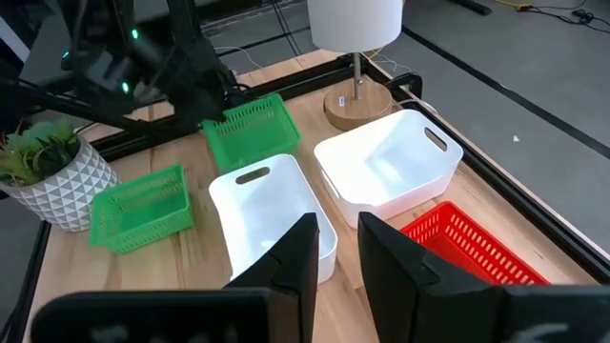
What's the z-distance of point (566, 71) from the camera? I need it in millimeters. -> Point (566, 71) has a depth from the camera of 2109 mm.
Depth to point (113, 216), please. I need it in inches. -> The distance from the camera to point (113, 216) is 20.6 in.
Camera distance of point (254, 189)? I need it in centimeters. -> From the lens, point (254, 189) is about 51.7 cm away.
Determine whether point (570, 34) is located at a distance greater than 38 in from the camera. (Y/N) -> Y
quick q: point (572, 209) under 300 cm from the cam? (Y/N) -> Y
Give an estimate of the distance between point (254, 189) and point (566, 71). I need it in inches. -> The distance separating point (254, 189) and point (566, 71) is roughly 100.2 in.
